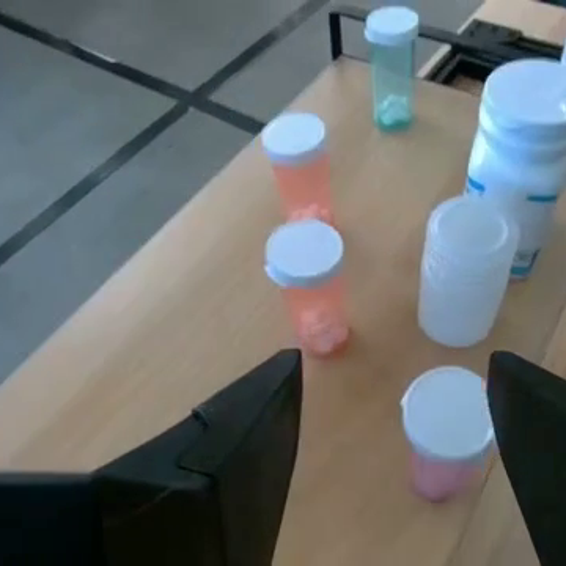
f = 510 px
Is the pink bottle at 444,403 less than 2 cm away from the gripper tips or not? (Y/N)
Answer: N
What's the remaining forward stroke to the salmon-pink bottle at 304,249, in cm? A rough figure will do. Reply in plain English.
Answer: 7 cm along the approach axis.
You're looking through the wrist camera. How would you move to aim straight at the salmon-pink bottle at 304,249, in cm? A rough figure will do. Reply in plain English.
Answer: 3 cm left and 1 cm up to line up with the salmon-pink bottle at 304,249.
